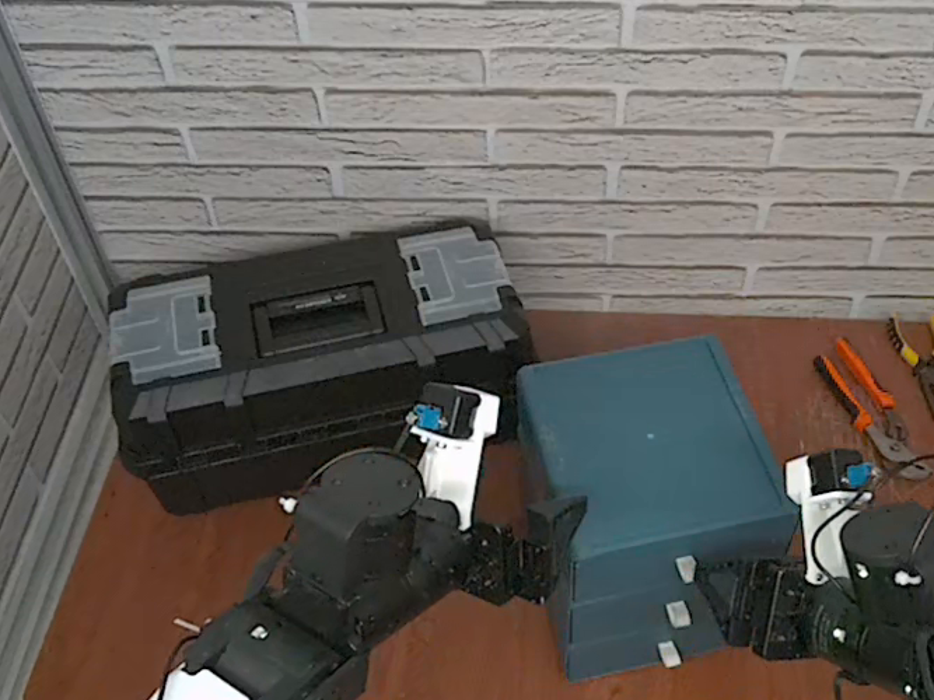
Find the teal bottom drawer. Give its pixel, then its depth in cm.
(661, 646), 92.3 cm
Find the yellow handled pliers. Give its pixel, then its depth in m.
(927, 366), 1.188 m
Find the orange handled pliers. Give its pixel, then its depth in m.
(892, 441), 1.117 m
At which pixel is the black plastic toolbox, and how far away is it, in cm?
(255, 382), 94.2 cm
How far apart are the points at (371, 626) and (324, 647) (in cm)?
3.7
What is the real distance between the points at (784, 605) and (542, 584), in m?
0.164
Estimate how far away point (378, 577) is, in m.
0.587
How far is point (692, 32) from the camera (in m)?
0.983
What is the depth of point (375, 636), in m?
0.619
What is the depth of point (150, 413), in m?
0.925
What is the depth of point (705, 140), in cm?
108.1
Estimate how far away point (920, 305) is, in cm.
125.1
